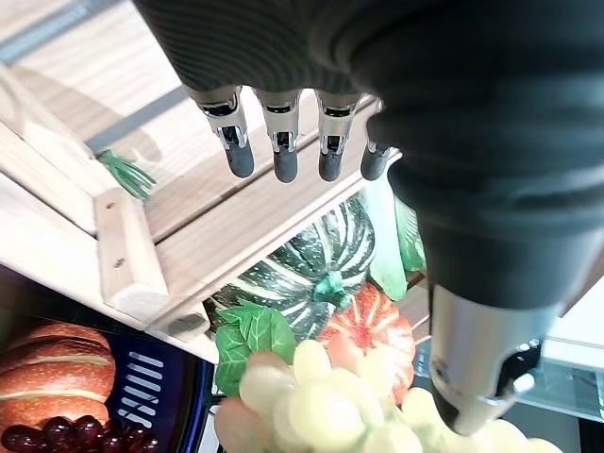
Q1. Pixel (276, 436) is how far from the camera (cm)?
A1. 9.9 cm

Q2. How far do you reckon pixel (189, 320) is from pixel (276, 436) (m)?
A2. 0.142 m

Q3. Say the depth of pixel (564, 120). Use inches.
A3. 1.5 in

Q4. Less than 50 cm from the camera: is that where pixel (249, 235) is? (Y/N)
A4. Y

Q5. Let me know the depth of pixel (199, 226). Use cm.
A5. 22.5 cm

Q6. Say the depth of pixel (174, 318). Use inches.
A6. 8.2 in

